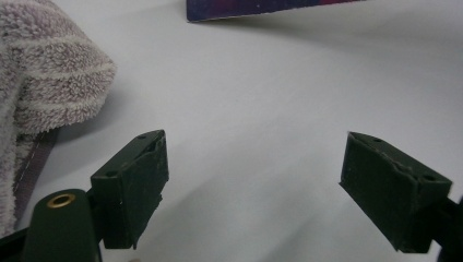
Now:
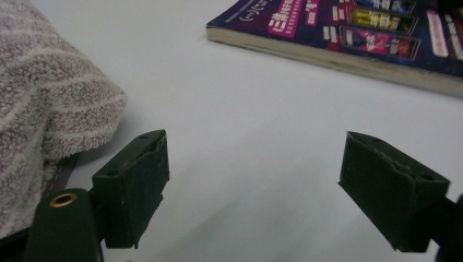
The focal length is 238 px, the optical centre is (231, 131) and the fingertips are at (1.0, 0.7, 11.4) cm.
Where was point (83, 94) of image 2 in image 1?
[65, 58]
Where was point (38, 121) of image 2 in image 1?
[9, 86]
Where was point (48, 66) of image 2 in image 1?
[20, 19]
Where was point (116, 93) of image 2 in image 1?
[103, 61]
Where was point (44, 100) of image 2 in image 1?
[16, 62]
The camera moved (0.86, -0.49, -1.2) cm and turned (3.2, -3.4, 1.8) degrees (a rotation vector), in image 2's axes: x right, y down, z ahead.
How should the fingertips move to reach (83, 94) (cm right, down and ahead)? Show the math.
Same point in image 1: (65, 58)
Lens distortion: small
Without the rotation = (65, 58) rotated by (-3.2, 3.4, -1.8) degrees = (85, 80)
Parallax in y = 80 - 94 = -14 px
Pixels from centre = 80 - 131 = -51 px
Depth = (focal length × move down - pixels from centre × move ahead) / parallax = (238 × (-0.49) - (-51) × (-1.2)) / (-14) = (-116.62 - 61.2) / (-14) = -177.82 / (-14) = 12.7 cm
Right of the camera = (x - centre x) × depth / focal length = (83 - 231) × 12.7 / 238 = -7.9 cm
Down from the camera = (y - centre y) × depth / focal length = (94 - 131) × 12.7 / 238 = -2.0 cm
Offset = (right, down, depth) - fingertips = (-7.9, -2.0, 12.7) - (1.0, 0.7, 11.4) = (-8.9, -2.7, 1.3) cm
Between the fingers? no
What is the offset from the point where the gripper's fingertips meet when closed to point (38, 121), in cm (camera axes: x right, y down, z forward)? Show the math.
Same point in image 1: (9, 86)
Lens distortion: small
Without the rotation = (9, 86) rotated by (-3.2, 3.4, -1.8) degrees = (35, 108)
Parallax in y = 108 - 121 = -13 px
Pixels from centre = 108 - 131 = -23 px
Depth = (focal length × move down - pixels from centre × move ahead) / parallax = (238 × (-0.49) - (-23) × (-1.2)) / (-13) = (-116.62 - 27.6) / (-13) = -144.22 / (-13) = 11.1 cm
Right of the camera = (x - centre x) × depth / focal length = (38 - 231) × 11.1 / 238 = -9.0 cm
Down from the camera = (y - centre y) × depth / focal length = (121 - 131) × 11.1 / 238 = -0.5 cm
Offset = (right, down, depth) - fingertips = (-9.0, -0.5, 11.1) - (1.0, 0.7, 11.4) = (-10.0, -1.2, -0.3) cm
Between the fingers? no
